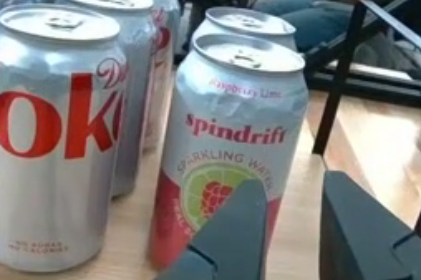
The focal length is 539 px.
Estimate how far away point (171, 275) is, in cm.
6.7
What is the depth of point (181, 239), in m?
0.283
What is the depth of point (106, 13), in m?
0.289
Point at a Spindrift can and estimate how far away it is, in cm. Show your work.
Pixel: (226, 149)
Endpoints: (164, 145), (290, 166)
Span in pixels = sqrt((290 - 164)^2 + (166 - 145)^2) = 128 px
Actual span ≈ 6.5 cm
Distance from the camera = focal length * actual span / span in pixels = 539 * 6.5 / 128 = 27.4 cm
